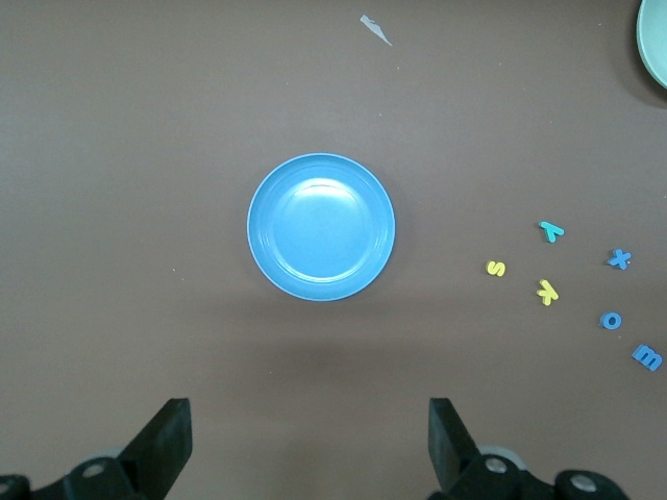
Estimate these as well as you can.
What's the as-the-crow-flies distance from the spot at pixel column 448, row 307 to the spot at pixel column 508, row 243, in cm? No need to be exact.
That's roughly 12 cm.
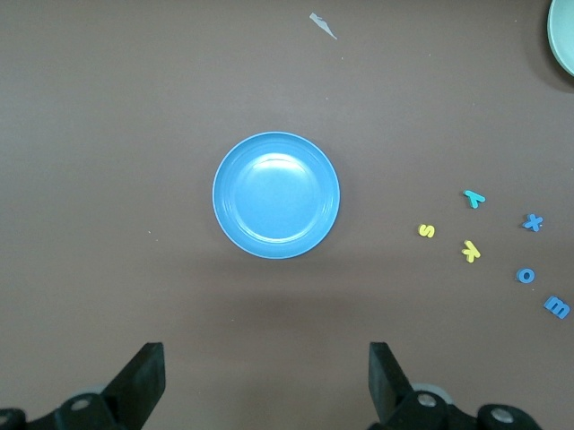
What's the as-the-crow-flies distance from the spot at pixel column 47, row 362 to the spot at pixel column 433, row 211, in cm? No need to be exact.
That's roughly 71 cm.
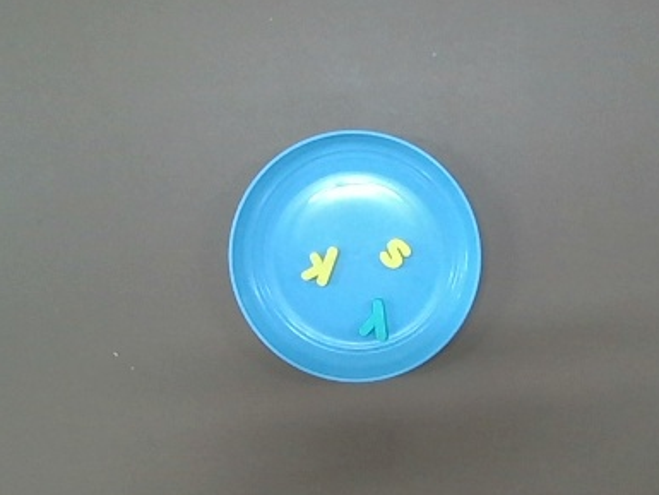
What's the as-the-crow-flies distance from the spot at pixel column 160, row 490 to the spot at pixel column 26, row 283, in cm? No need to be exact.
That's roughly 21 cm.
